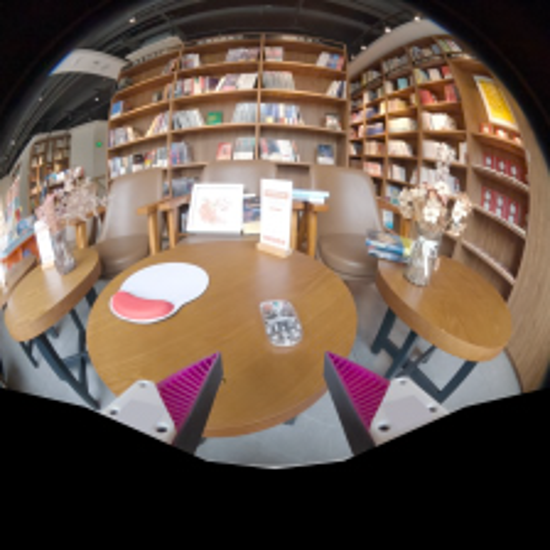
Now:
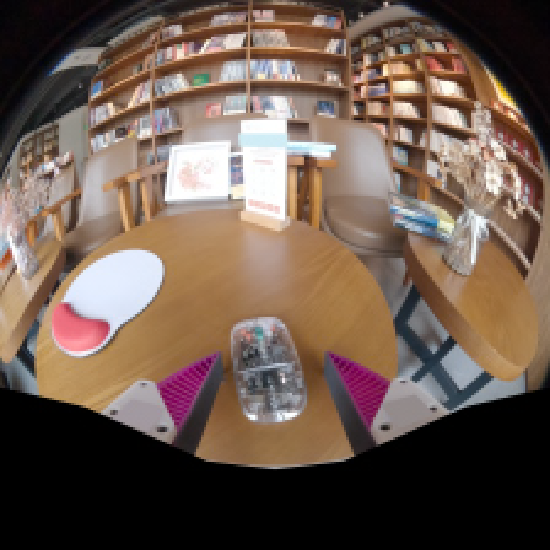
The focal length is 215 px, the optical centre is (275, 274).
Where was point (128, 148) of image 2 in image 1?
[154, 178]
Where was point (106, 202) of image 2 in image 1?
[130, 224]
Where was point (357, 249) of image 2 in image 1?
[343, 275]
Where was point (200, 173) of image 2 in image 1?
[217, 209]
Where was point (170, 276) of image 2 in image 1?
[213, 279]
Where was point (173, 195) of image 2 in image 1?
[194, 226]
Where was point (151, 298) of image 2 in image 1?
[203, 290]
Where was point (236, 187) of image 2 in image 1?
[248, 224]
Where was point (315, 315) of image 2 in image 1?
[306, 302]
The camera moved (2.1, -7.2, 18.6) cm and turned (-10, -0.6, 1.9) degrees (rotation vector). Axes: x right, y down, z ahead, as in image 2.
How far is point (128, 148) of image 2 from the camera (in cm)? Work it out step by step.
In image 1: (154, 178)
Lens distortion: too large to triangulate
Depth ~ 80.8 cm
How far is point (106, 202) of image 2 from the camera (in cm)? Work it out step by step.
In image 1: (130, 224)
Lens distortion: too large to triangulate
Depth ~ 87.9 cm
